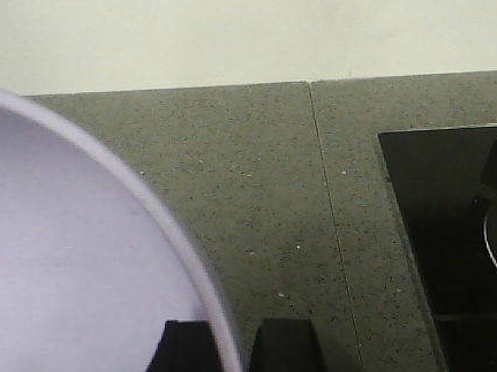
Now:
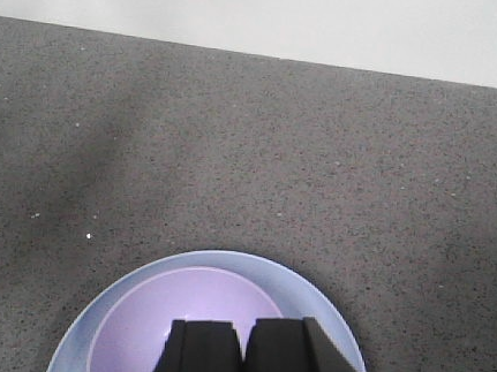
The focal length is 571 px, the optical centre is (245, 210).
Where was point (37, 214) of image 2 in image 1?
out of view
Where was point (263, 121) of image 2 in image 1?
hidden
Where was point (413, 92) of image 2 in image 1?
[200, 99]
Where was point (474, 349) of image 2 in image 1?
[288, 297]
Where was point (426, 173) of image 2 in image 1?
[222, 163]
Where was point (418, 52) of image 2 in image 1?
[194, 63]
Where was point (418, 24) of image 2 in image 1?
[185, 38]
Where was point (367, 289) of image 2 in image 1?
hidden
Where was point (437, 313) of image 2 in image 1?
[252, 276]
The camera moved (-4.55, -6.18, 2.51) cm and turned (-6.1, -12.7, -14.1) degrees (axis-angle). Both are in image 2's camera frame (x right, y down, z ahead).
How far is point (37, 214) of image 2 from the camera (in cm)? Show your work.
Same point in image 1: out of view, so can't triangulate
Estimated depth: about 52.4 cm
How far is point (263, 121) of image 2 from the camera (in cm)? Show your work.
Same point in image 1: hidden, so can't triangulate
Estimated depth: about 58.3 cm
